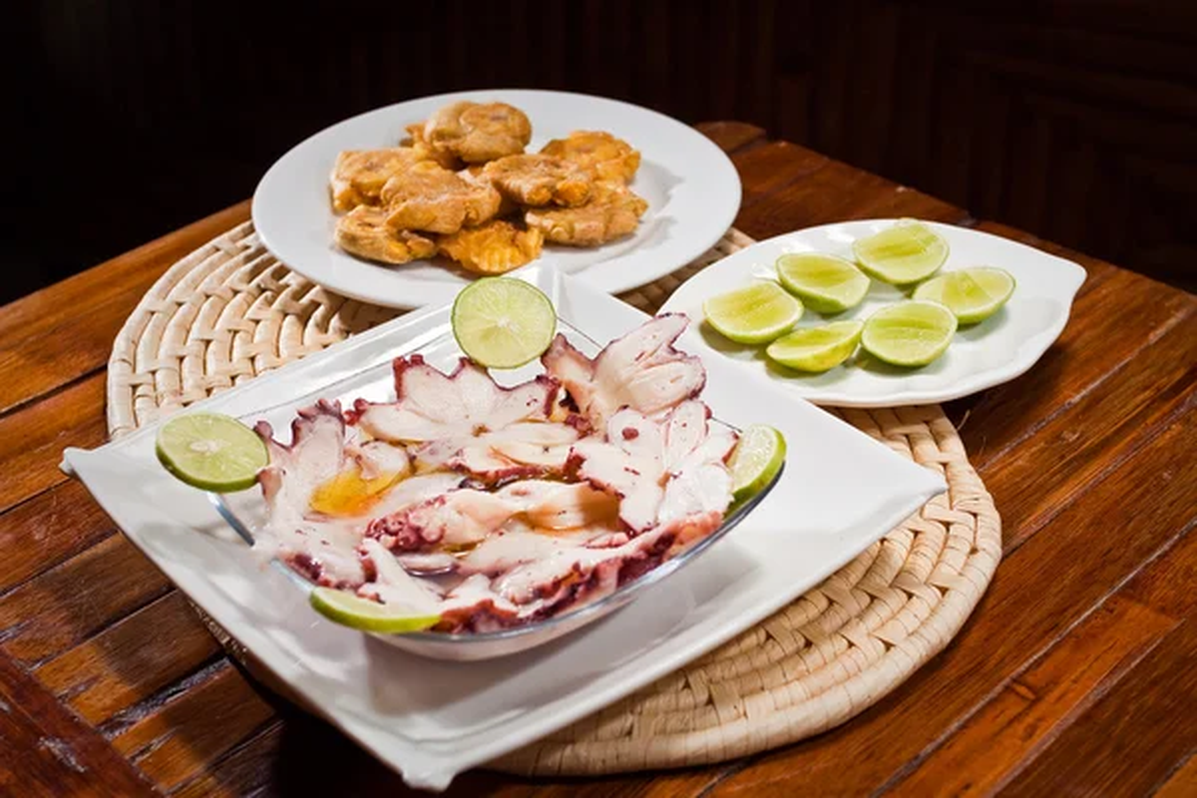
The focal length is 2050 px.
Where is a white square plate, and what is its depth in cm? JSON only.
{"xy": [557, 671], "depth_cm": 77.4}
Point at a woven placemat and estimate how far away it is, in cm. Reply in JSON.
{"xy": [701, 697], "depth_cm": 81.7}
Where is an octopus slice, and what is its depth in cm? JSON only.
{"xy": [491, 515], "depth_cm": 80.7}
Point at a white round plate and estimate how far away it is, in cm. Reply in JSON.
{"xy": [613, 266], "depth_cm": 110.3}
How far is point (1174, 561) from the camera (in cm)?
89.4
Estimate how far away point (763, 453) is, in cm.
79.6
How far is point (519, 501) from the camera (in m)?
0.813
